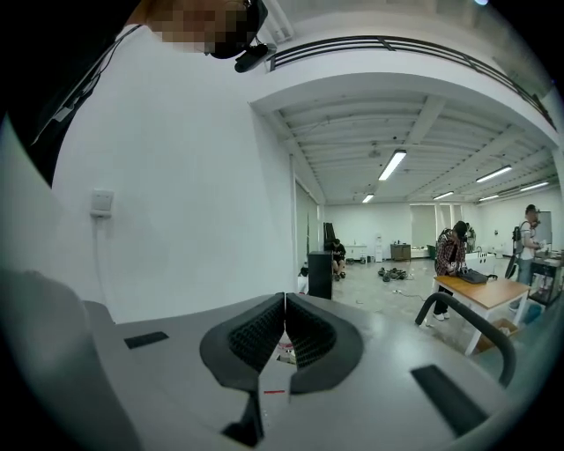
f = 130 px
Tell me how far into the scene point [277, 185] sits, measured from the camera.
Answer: 1.55 meters.
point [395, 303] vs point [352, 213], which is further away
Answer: Point [352, 213].
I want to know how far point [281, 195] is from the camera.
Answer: 1.66 meters.
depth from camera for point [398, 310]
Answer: 1.71 meters.
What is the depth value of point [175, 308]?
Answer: 0.47 meters.
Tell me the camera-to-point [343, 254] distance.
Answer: 3.91 meters.
